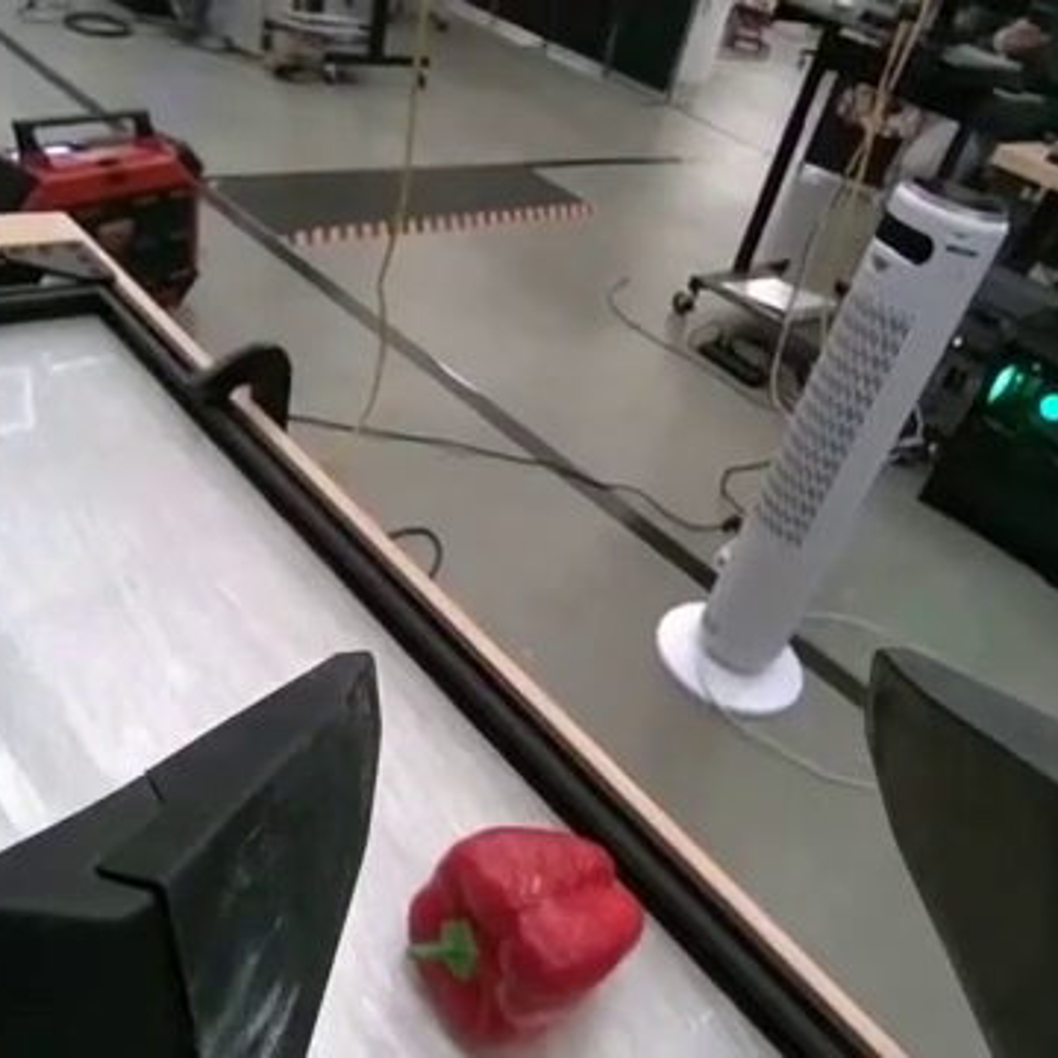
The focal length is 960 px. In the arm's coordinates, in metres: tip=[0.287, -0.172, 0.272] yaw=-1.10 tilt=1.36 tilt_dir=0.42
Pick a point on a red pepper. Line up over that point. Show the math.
Red pepper: at (527, 912)
Where the gripper would land: below the image
Error right in the image ≈ 0.037 m
Error up in the image ≈ 0.126 m
Image right, in the arm's axes = (cos(yaw), sin(yaw)) = (cos(-1.10), sin(-1.10)) = (0.454, -0.891)
Image up, in the arm's axes = (-sin(yaw), cos(yaw)) = (0.891, 0.454)
Move = error right × image right + error up × image up = 0.037 × (0.454, -0.891) + 0.126 × (0.891, 0.454) = (0.129, 0.024) m
New position = tip + move = (0.287, -0.172) + (0.129, 0.024) = (0.416, -0.148) m
Length of the move = √(0.129² + 0.024²) = 0.131 m
Lined up before the move (within 0.02 m)? 0.131 ≥ 0.02, so no
